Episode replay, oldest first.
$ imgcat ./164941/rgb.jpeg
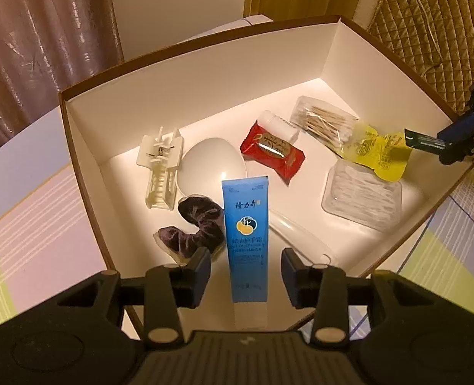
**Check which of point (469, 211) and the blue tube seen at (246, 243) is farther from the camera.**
point (469, 211)

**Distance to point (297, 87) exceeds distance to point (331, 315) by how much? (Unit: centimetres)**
31.4

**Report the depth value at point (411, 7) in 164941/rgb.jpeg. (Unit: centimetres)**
54.2

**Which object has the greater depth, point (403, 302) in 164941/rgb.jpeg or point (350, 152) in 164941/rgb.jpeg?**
point (350, 152) in 164941/rgb.jpeg

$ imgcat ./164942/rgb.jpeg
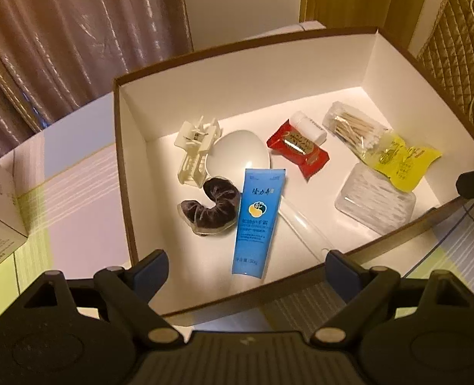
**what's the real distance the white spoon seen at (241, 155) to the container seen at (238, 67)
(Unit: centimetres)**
10.4

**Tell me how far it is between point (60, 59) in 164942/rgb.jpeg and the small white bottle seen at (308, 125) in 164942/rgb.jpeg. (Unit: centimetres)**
121.8

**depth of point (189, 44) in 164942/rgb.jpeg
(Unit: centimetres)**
130.9

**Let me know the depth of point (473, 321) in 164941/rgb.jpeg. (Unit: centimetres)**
5.1

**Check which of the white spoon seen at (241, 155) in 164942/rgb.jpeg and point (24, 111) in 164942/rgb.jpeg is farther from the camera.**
point (24, 111) in 164942/rgb.jpeg

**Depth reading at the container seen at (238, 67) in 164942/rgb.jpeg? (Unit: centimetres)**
30.9

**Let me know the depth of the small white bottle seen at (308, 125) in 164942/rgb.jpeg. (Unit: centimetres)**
33.4

